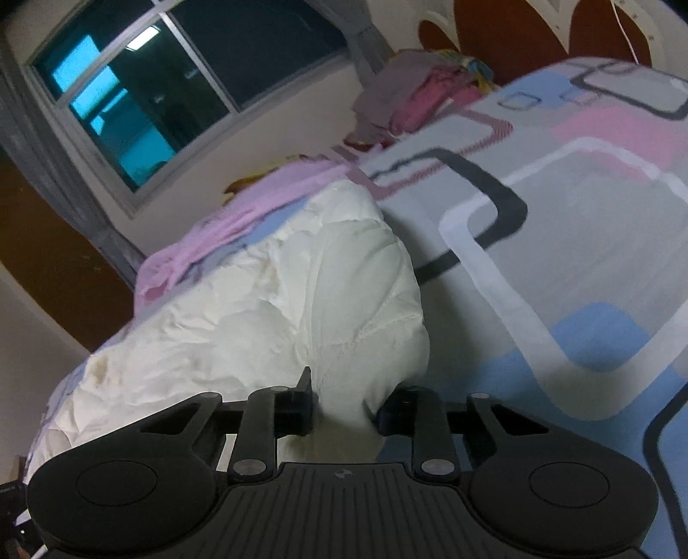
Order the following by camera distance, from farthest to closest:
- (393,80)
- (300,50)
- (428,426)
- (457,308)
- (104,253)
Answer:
(104,253), (300,50), (393,80), (457,308), (428,426)

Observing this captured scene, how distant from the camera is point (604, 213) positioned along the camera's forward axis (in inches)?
8.08

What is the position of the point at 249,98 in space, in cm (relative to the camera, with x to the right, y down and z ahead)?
(-52.8, -110.8, 147.7)

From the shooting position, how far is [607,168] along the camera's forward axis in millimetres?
229

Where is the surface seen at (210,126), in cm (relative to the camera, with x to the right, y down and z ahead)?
(-75.8, -97.1, 151.9)

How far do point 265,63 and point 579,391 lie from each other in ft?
6.29

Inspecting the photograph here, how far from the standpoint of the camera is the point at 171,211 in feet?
5.45

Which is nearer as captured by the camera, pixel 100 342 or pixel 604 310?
pixel 604 310

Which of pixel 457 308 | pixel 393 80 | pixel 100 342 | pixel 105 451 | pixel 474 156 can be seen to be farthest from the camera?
pixel 100 342

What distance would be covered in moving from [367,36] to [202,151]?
3.669 ft

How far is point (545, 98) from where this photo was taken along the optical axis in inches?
14.86

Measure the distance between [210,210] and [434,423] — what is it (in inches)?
74.88

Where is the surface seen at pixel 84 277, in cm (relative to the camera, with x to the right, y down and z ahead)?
(-179.7, -14.1, 168.4)

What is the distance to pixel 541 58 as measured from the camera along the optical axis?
2.432 ft

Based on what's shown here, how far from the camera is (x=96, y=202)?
1.46 meters

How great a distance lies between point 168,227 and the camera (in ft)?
5.58

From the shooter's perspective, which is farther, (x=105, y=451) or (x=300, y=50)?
(x=300, y=50)

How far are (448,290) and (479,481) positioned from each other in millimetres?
210

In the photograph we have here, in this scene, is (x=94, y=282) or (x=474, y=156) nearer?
(x=474, y=156)

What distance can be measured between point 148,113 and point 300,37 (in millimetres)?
962

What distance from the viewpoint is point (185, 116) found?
4.760 ft

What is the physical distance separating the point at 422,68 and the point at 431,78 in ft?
0.33

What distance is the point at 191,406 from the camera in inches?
3.26
